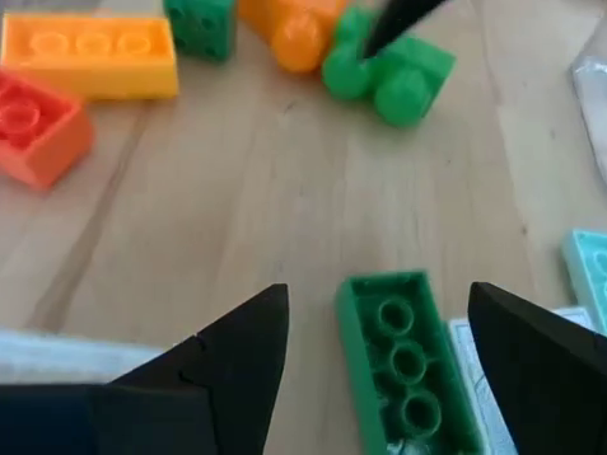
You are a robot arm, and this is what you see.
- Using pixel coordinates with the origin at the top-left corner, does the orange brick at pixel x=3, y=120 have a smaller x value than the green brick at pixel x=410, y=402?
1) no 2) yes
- 2
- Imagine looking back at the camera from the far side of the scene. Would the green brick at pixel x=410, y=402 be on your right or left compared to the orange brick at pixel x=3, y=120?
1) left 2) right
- 1
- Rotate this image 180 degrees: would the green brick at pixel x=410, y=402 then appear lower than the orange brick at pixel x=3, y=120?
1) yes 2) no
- 2
